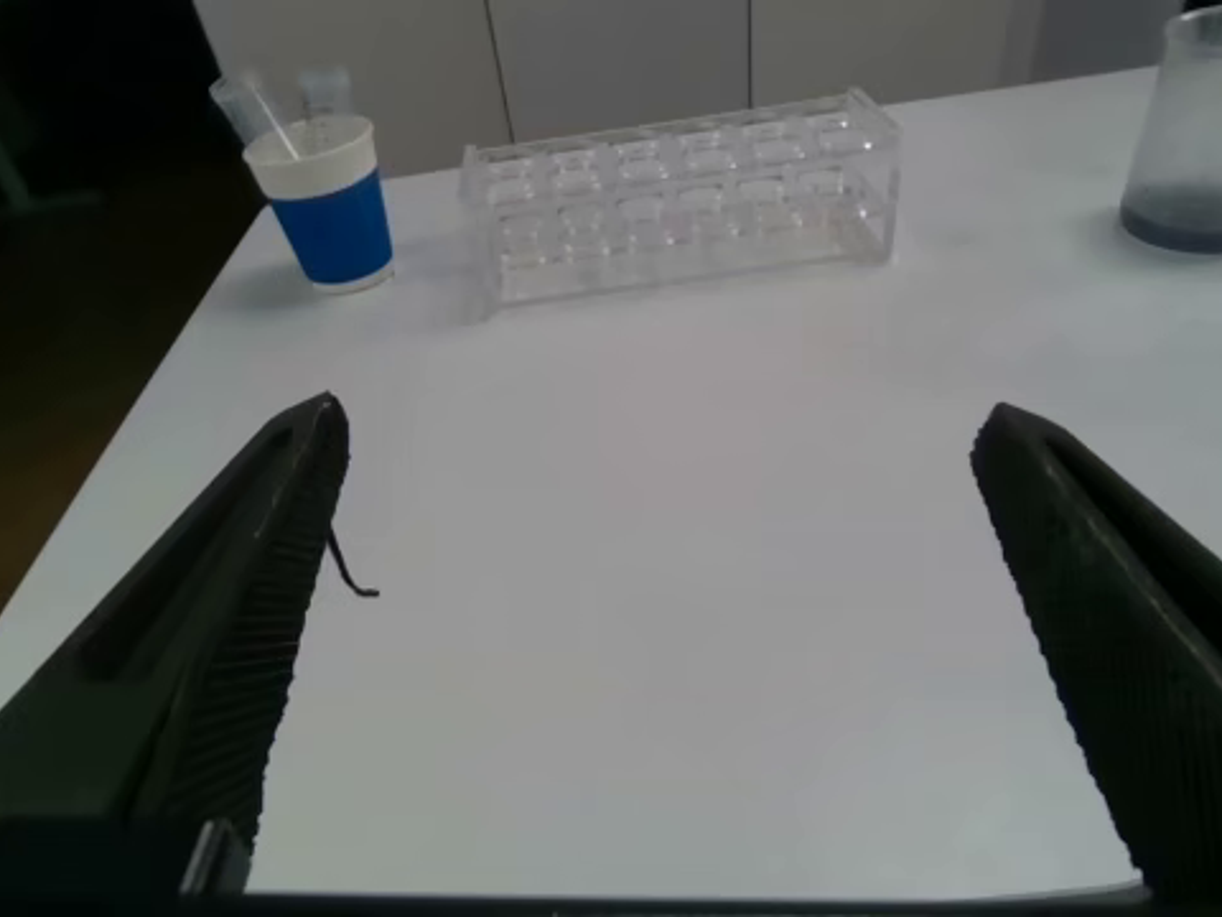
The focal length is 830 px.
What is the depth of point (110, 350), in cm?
217.6
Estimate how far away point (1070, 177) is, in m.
0.512
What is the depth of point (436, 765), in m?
0.273
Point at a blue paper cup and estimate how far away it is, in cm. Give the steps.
Pixel: (324, 189)
Opposite edges: (304, 122), (333, 290)
Apparent size = √((333 − 304)² + (290 − 122)²) = 170 px
True size ≈ 10.1 cm
Depth = focal length × true size ÷ apparent size = 830 × 10.1 ÷ 170 = 49.3 cm
